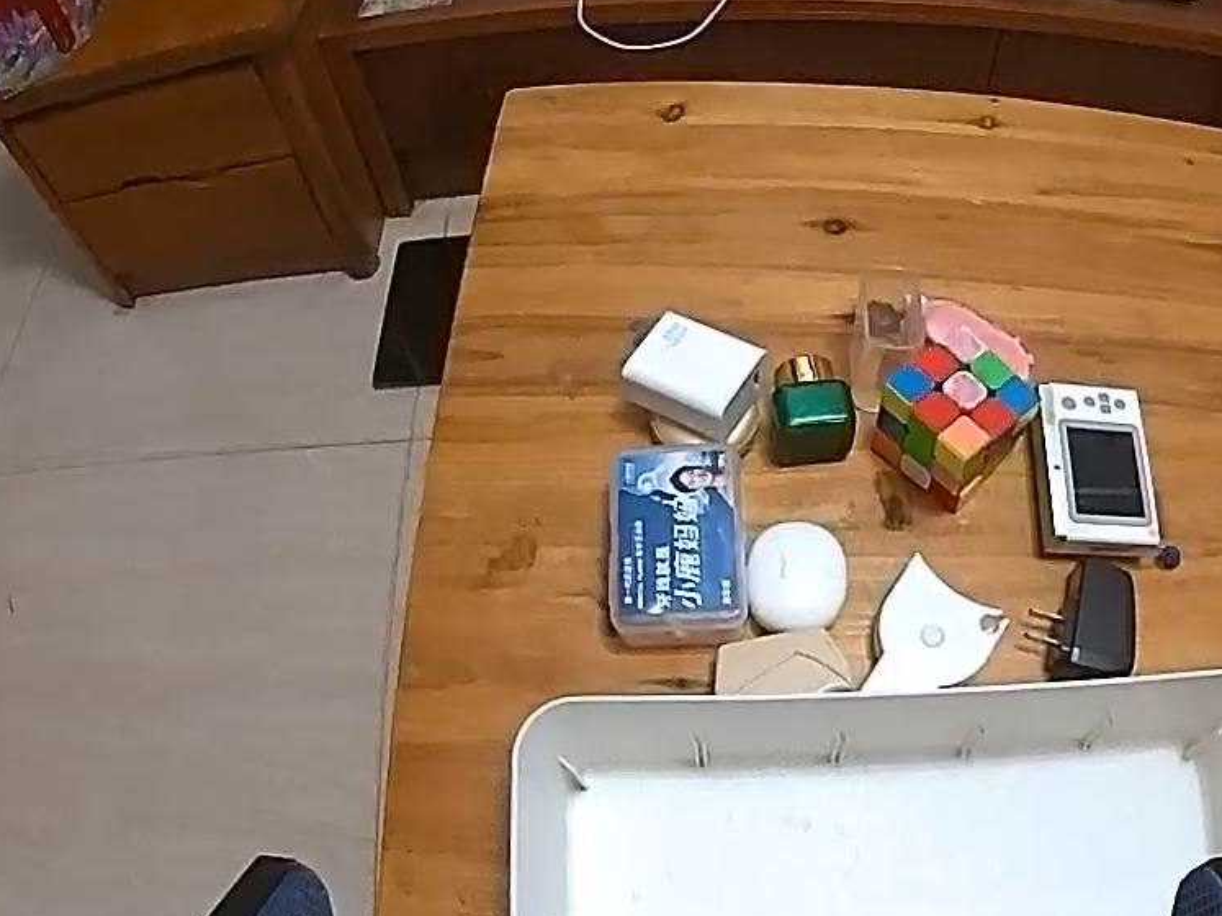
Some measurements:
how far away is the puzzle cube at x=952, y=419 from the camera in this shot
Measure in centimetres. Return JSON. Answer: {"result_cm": 44.0}
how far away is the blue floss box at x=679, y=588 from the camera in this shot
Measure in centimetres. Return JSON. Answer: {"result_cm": 42.9}
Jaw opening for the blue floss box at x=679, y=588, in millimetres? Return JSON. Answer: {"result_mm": 57}
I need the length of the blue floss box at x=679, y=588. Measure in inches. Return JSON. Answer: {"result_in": 3.5}
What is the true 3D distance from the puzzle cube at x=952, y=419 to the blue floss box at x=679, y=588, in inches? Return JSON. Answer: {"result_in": 5.6}
